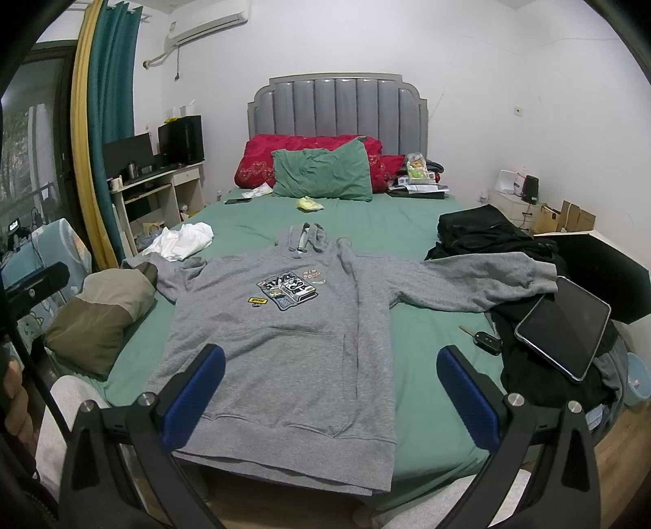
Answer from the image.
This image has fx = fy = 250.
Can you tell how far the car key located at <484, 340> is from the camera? 1.4 feet
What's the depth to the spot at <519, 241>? 1.7 feet
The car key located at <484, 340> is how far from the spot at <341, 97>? 6.6 feet
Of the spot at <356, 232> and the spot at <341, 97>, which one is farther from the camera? the spot at <341, 97>
